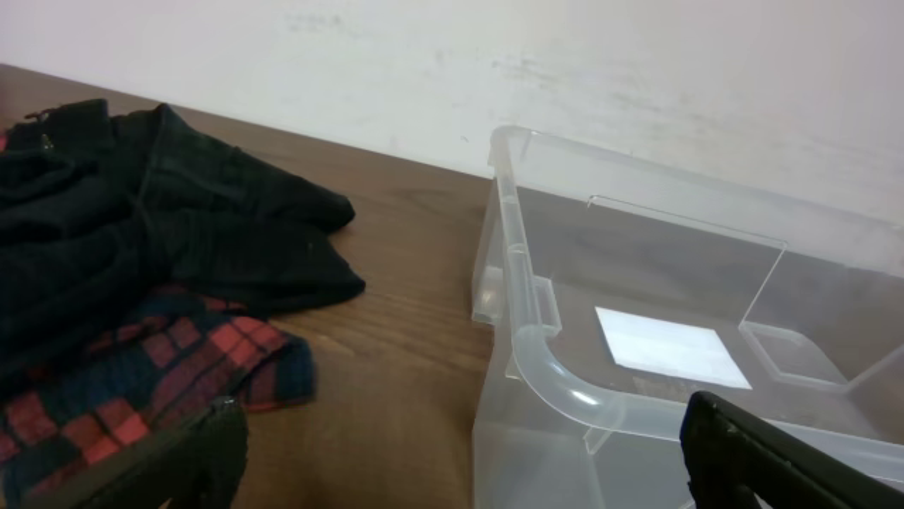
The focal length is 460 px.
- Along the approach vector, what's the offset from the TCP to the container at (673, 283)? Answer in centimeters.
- Approx. 30.5 centimeters.
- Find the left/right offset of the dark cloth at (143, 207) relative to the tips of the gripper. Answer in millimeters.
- 169 millimeters to the left.
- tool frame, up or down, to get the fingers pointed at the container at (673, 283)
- Down.
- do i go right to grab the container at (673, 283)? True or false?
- True.
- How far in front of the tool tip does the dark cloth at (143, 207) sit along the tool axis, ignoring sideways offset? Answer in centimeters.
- Approx. 16.1 centimeters.
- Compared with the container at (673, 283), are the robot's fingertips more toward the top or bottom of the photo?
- Bottom.
